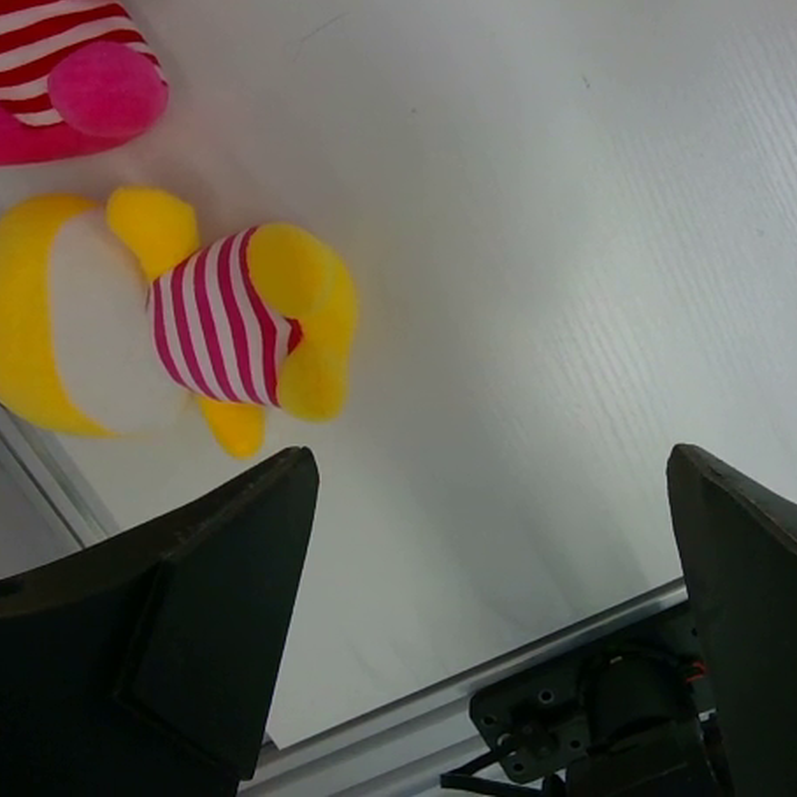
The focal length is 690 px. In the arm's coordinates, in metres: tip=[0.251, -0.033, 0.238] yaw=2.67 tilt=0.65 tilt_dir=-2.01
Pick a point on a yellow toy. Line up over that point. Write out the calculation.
Yellow toy: at (143, 334)
Going straight down, the gripper lands at: (505, 321)
Gap right in the picture: about -0.162 m
Gap up in the picture: about 0.004 m
Picture right, in the arm's axes = (cos(yaw), sin(yaw)) = (cos(2.67), sin(2.67)) = (-0.891, 0.454)
Picture up, in the arm's axes = (-sin(yaw), cos(yaw)) = (-0.454, -0.891)
Move = gap right * picture right + gap up * picture up = -0.162 * (-0.891, 0.454) + 0.004 * (-0.454, -0.891) = (0.143, -0.077) m
New position = tip + move = (0.251, -0.033) + (0.143, -0.077) = (0.394, -0.110) m
Length of the move = sqrt(0.143^2 + (-0.077)^2) = 0.162 m
Lined up already (within 0.02 m)? 0.162 >= 0.02, so no
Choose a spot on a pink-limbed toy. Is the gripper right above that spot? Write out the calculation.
Pink-limbed toy: at (37, 60)
Going straight down, the gripper lands at: (505, 321)
Gap right in the picture: about -0.192 m
Gap up in the picture: about 0.120 m
Picture right, in the arm's axes = (cos(yaw), sin(yaw)) = (cos(2.67), sin(2.67)) = (-0.891, 0.454)
Picture up, in the arm's axes = (-sin(yaw), cos(yaw)) = (-0.454, -0.891)
Move = gap right * picture right + gap up * picture up = -0.192 * (-0.891, 0.454) + 0.120 * (-0.454, -0.891) = (0.117, -0.194) m
New position = tip + move = (0.251, -0.033) + (0.117, -0.194) = (0.368, -0.227) m
Length of the move = sqrt(0.117^2 + (-0.194)^2) = 0.227 m
Lined up (within 0.02 m)? 0.227 >= 0.02, so no
